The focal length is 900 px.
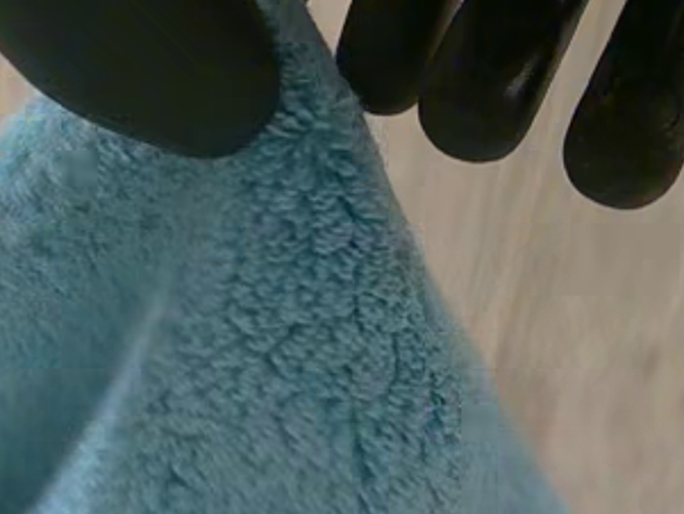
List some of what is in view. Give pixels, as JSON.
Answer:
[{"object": "towel", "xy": [194, 506]}]

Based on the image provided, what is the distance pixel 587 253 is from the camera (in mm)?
536

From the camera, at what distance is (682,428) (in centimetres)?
51.8

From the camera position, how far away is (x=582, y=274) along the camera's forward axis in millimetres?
538

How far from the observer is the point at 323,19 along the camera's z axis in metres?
0.61

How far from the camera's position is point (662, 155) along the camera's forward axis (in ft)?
0.37
